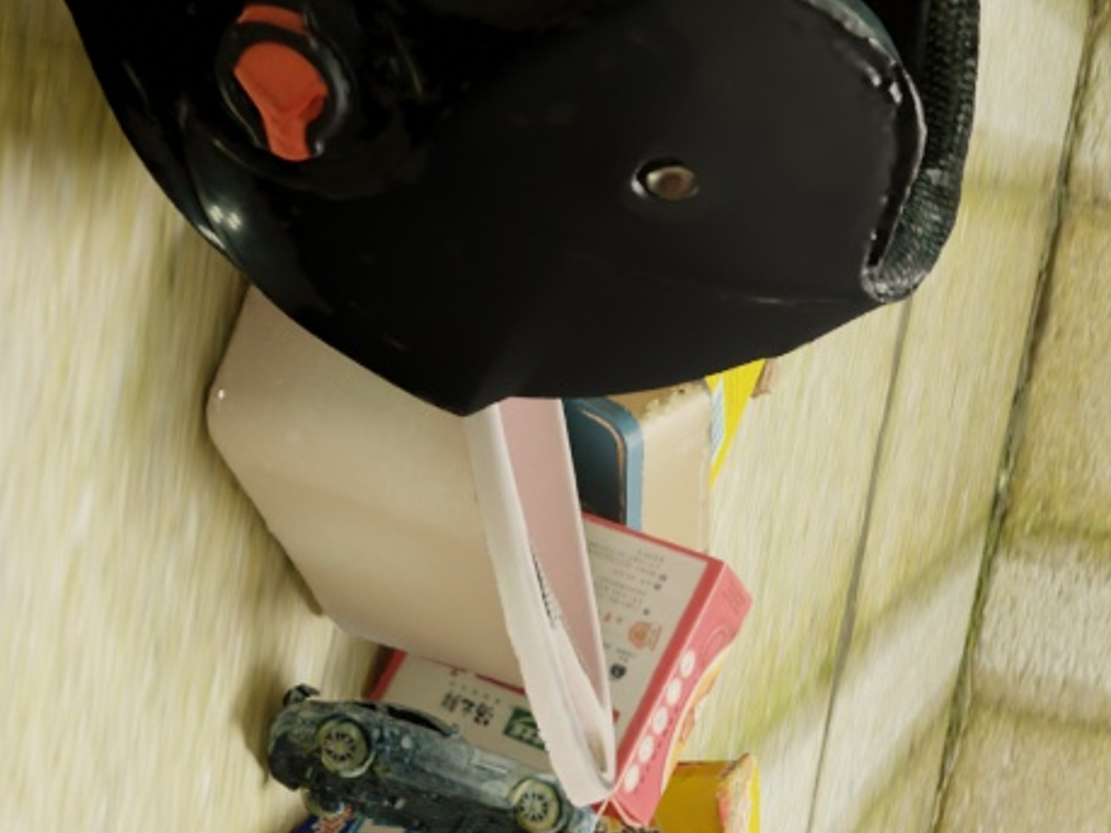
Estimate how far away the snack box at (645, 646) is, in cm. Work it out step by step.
Edges: (386, 657), (663, 798)
Actual size: about 12.1 cm
Apparent size = sqrt((663 - 386)^2 + (798 - 657)^2) = 311 px
Focal length: about 2220 px
Depth = focal length * actual size / apparent size = 2220 * 12.1 / 311 = 86.4 cm
